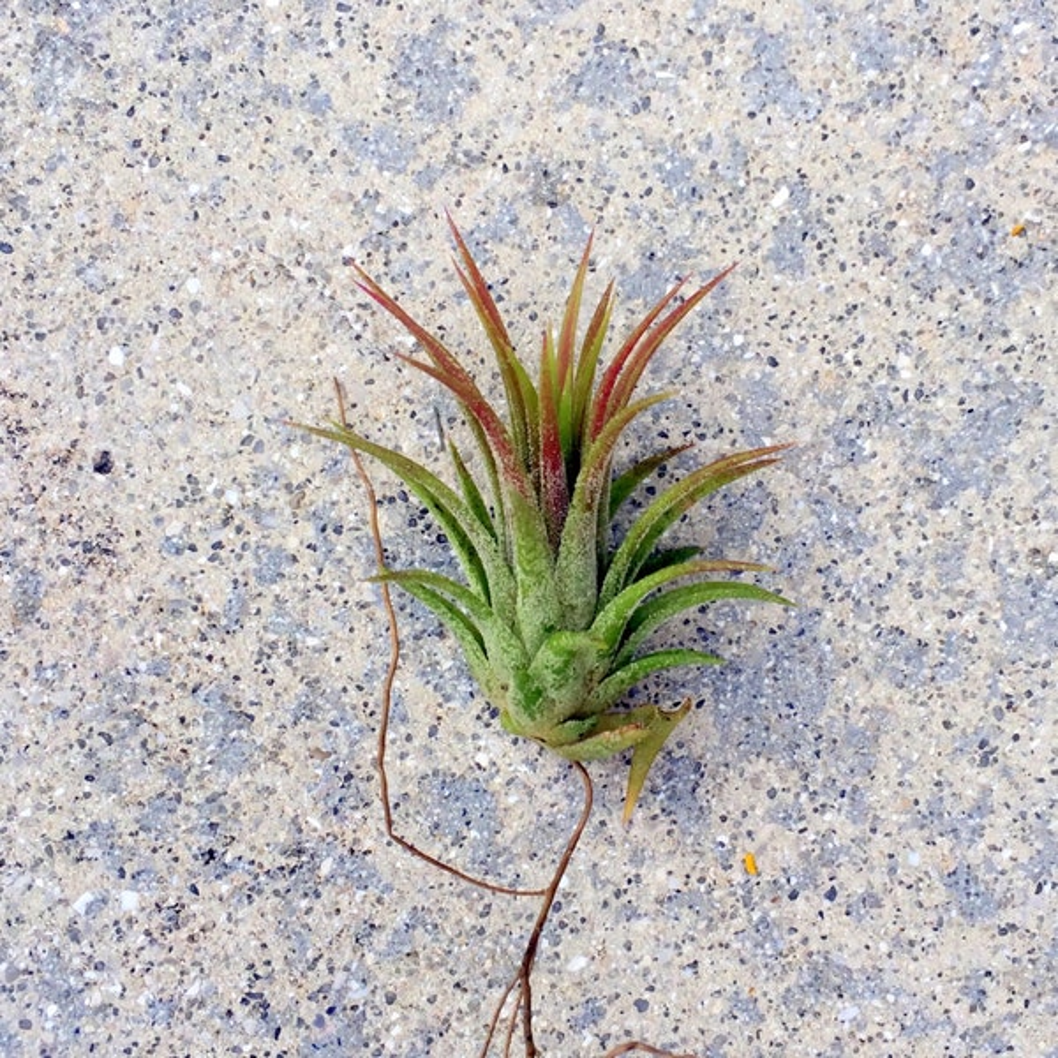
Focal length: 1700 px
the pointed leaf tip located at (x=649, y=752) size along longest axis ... 2 centimetres
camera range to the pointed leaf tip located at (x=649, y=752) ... 24 centimetres
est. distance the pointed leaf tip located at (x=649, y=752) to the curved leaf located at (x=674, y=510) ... 4 centimetres
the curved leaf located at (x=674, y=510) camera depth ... 23 centimetres
